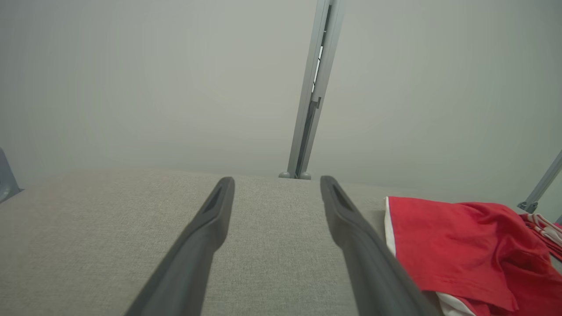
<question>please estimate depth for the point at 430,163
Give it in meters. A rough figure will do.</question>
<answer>Somewhere near 0.76 meters.</answer>
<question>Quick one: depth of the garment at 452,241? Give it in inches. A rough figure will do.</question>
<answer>It's roughly 9 inches from the lens.</answer>
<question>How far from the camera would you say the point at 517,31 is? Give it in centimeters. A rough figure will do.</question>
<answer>It's 58 centimeters away.</answer>
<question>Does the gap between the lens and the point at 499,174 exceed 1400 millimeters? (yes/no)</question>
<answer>no</answer>
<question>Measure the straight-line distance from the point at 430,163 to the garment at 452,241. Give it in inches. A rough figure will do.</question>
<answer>I get 25 inches.</answer>
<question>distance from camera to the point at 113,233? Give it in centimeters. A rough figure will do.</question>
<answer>Around 25 centimeters.</answer>
